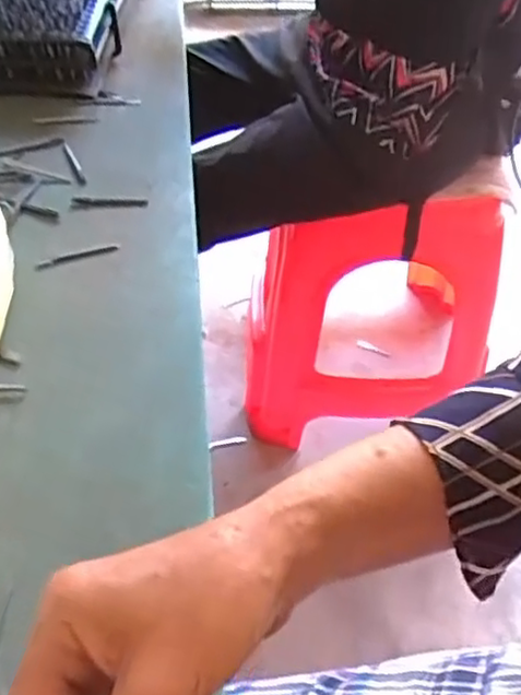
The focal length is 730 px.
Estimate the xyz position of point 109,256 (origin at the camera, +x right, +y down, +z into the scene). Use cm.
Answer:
(-12.8, -7.9, 63.4)

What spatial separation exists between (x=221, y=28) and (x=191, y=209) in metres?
2.016

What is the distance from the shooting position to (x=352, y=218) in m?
0.893

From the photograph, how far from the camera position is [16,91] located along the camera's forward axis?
813mm

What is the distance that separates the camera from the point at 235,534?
0.278 m

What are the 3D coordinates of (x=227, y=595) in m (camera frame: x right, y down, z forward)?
(-0.011, 0.086, 0.264)

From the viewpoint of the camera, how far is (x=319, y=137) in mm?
855

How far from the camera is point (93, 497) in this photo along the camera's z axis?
474mm

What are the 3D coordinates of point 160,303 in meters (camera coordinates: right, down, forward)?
(-0.080, -0.037, 0.597)

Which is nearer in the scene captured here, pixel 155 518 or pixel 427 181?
pixel 155 518

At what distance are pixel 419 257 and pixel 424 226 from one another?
0.200 feet

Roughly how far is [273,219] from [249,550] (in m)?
0.655

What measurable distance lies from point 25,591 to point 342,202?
58.7 centimetres

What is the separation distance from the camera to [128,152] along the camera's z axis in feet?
2.420

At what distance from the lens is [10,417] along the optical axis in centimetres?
51.1

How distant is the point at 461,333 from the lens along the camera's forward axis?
112.4 cm

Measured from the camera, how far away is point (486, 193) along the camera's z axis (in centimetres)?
92.3

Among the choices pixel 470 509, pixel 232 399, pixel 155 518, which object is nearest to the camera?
pixel 470 509

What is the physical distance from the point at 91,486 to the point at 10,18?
0.560m

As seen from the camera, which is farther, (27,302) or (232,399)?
(232,399)

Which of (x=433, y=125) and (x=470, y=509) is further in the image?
(x=433, y=125)

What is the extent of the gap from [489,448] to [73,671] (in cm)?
18.6

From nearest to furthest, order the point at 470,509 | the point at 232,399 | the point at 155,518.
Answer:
the point at 470,509 → the point at 155,518 → the point at 232,399
